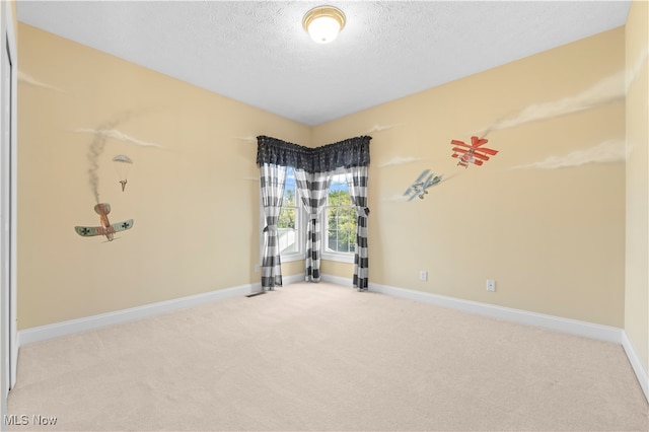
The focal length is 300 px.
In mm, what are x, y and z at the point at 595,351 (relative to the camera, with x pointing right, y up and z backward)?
(2277, -1136, -2521)

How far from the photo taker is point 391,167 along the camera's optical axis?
4.31 metres

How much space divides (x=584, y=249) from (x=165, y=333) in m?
4.06

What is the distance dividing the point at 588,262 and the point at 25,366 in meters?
4.78

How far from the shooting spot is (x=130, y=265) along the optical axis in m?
3.24

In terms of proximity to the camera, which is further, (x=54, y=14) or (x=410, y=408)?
(x=54, y=14)

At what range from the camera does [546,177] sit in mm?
3041

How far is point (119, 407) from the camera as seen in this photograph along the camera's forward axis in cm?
180

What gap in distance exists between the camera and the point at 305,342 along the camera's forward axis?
2693 millimetres

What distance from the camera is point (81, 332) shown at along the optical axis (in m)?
2.87

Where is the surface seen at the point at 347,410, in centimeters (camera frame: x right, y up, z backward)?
(14, -115, -179)

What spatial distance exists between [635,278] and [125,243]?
4.65 meters

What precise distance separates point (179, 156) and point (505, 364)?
154 inches

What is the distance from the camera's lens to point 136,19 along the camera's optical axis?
2.58 metres

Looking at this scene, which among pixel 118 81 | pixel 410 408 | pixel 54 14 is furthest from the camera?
pixel 118 81

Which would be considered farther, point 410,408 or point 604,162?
point 604,162

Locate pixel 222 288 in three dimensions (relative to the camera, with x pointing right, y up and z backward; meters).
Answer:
(-1.37, -0.98, -4.04)

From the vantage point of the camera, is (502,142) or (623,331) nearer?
(623,331)

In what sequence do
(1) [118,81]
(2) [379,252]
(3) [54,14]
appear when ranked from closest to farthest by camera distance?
(3) [54,14], (1) [118,81], (2) [379,252]

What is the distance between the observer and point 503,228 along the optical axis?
3.31 meters

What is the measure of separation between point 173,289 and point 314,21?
3.22m

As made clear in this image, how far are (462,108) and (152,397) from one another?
4060 mm

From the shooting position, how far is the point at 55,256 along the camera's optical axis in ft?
9.12
